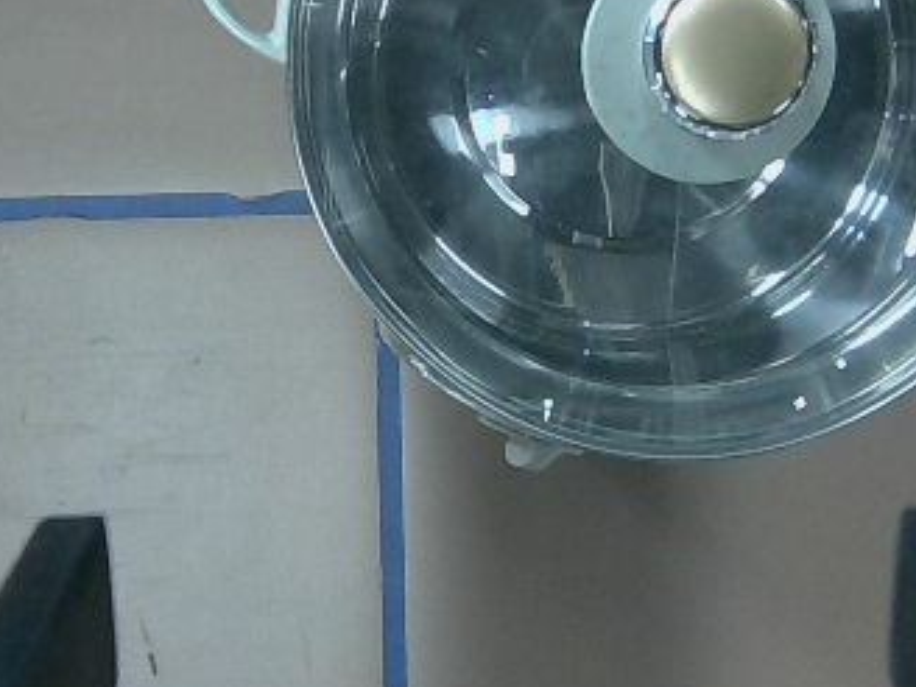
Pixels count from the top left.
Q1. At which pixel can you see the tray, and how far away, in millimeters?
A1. not in this picture

